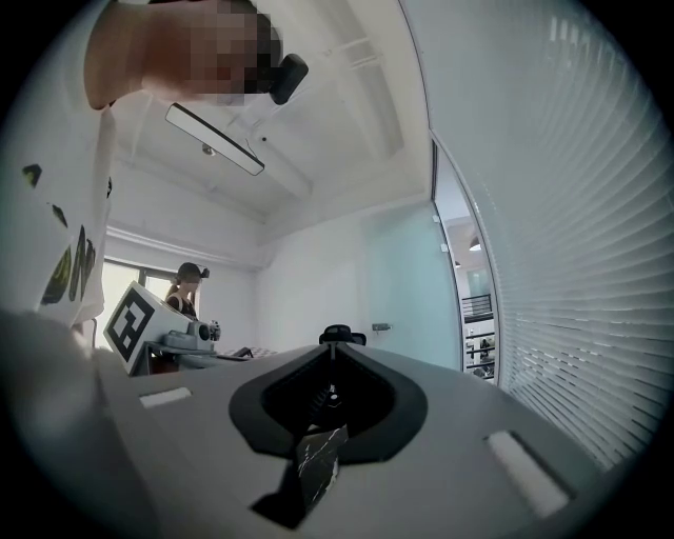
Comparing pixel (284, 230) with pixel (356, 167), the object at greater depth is pixel (284, 230).
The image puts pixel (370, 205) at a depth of 2.05 metres.
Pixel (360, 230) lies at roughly 2.01 metres from the camera.
